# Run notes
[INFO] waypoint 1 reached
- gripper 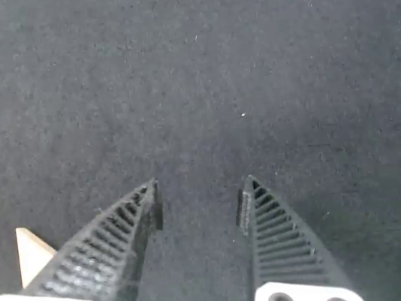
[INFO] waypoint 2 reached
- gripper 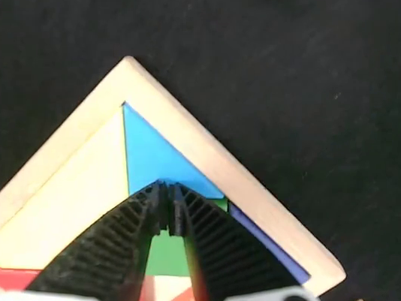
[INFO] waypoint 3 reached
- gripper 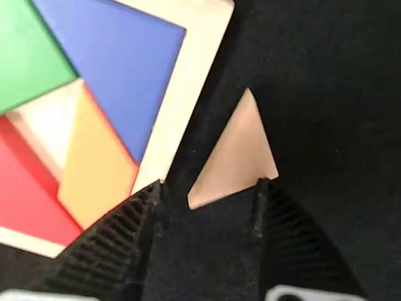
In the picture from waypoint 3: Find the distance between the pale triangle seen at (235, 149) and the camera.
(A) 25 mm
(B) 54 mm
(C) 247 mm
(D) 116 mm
(D) 116 mm
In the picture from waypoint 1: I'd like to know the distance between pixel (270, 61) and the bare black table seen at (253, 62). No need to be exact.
8 mm
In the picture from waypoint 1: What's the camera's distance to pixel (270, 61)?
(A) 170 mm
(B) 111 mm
(A) 170 mm
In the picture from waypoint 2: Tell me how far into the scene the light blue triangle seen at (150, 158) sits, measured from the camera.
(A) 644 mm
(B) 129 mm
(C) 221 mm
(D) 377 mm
(B) 129 mm
